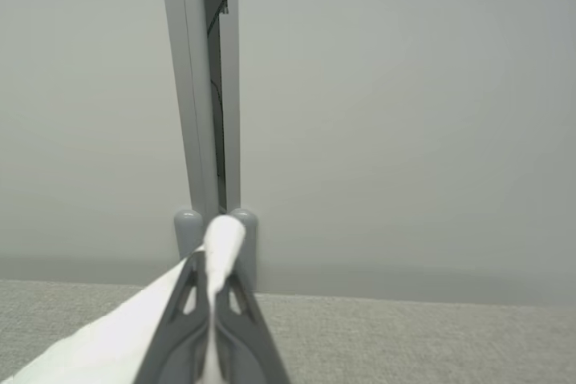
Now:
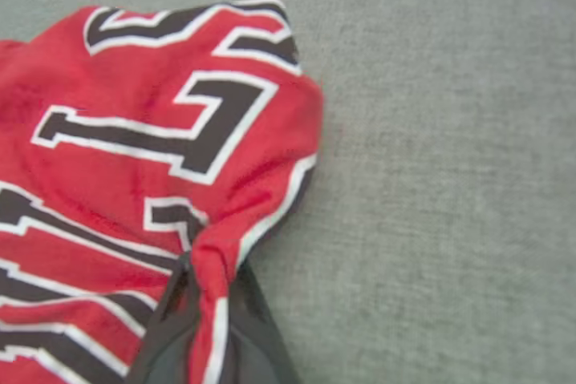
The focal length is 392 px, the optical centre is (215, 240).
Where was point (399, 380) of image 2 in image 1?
moved
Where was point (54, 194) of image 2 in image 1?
out of view
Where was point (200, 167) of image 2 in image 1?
out of view
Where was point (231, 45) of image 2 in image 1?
out of view
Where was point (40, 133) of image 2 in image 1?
out of view
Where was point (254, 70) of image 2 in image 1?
out of view
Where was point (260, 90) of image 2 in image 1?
out of view
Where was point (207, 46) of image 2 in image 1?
out of view
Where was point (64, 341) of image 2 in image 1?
out of view
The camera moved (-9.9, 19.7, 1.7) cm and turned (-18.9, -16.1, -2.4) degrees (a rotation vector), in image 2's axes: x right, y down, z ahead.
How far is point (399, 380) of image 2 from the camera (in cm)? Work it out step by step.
Match in image 1: it moved, so can't triangulate
Depth ≈ 7.8 cm
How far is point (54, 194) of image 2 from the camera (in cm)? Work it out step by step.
Match in image 1: out of view, so can't triangulate
Depth ≈ 10.3 cm
